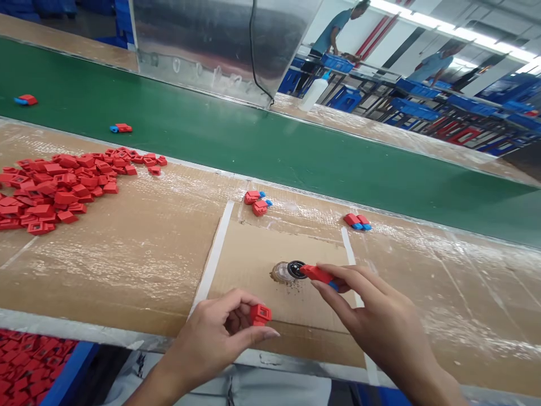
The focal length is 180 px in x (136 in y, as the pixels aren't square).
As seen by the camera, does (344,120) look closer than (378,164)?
No

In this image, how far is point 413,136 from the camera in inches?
54.49

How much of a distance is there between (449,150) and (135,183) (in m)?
1.696

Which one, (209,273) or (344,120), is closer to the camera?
(209,273)

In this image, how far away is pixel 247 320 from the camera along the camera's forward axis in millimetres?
222

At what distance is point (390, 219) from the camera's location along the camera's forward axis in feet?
1.937

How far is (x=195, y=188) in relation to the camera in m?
0.365

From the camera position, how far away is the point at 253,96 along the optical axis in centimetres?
81.5

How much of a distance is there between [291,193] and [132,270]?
399 millimetres

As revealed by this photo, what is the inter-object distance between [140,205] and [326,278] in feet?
1.090

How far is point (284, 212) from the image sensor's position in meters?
0.429

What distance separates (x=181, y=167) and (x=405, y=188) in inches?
30.40

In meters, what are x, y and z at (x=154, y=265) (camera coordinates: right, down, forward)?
(-0.173, 0.127, 0.234)

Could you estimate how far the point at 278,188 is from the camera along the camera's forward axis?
0.481m

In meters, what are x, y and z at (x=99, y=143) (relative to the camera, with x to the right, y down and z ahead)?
(-0.388, -0.184, 0.334)

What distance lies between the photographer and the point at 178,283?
0.234 m

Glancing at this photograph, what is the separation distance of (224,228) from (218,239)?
31 millimetres

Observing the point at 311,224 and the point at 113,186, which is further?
the point at 311,224

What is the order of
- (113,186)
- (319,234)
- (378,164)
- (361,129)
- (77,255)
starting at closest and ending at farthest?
(77,255)
(113,186)
(319,234)
(378,164)
(361,129)

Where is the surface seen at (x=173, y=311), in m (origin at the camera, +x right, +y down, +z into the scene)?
(-0.127, 0.193, 0.211)

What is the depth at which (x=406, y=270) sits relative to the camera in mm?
467

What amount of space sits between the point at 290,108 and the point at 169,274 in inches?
43.37

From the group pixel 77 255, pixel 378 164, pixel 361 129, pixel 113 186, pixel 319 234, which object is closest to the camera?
pixel 77 255
